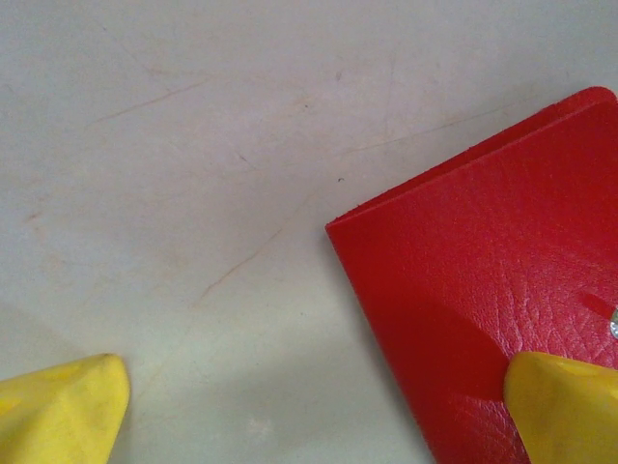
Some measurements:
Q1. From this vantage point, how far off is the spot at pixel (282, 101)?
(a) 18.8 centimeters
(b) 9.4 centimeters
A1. (b)

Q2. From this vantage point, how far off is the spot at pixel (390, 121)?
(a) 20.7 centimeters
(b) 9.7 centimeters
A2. (b)

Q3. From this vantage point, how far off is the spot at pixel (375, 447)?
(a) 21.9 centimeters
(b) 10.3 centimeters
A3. (b)

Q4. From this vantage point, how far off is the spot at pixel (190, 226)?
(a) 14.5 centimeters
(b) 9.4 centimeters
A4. (b)

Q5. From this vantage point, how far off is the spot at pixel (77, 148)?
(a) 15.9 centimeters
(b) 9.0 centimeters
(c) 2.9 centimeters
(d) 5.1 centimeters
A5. (b)

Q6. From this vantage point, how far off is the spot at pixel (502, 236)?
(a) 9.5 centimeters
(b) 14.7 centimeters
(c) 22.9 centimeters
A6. (a)

